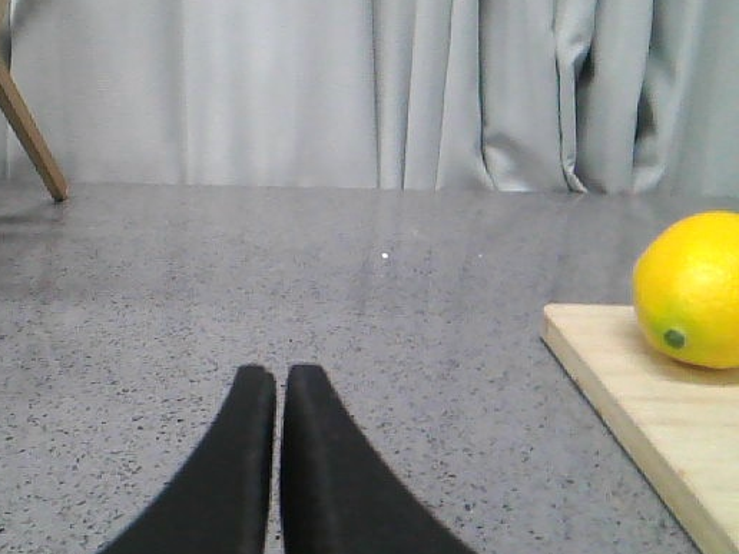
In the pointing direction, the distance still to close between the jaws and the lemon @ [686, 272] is 19 centimetres.
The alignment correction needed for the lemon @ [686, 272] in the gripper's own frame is 18 centimetres to the right and 6 centimetres down.
